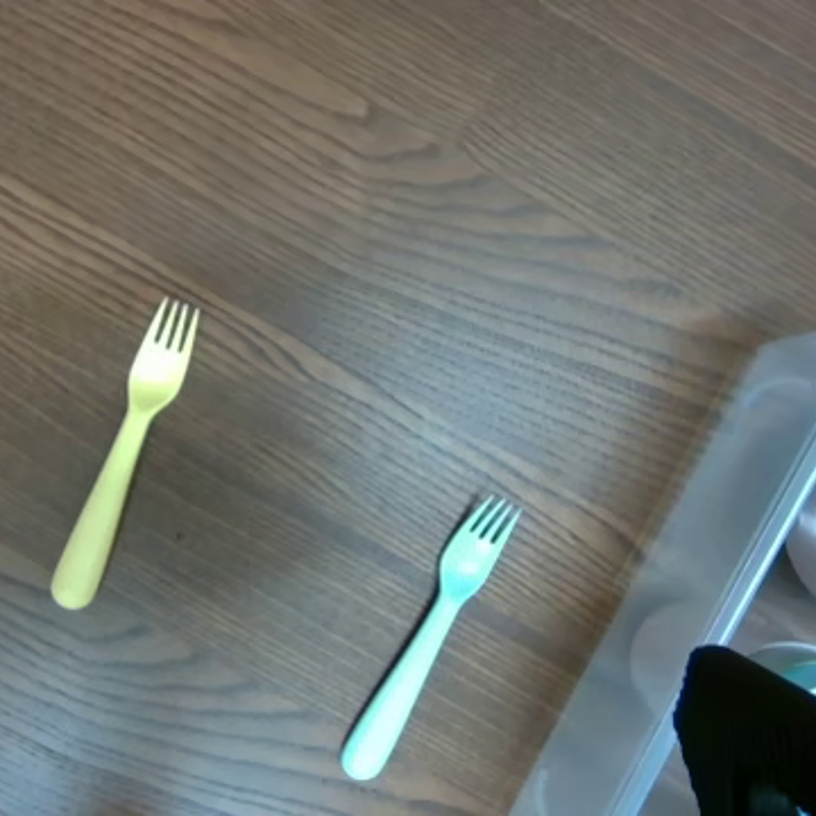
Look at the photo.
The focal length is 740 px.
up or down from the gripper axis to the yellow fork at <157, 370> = Down
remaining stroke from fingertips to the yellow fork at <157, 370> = 10.4 inches
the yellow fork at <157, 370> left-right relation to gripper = Left
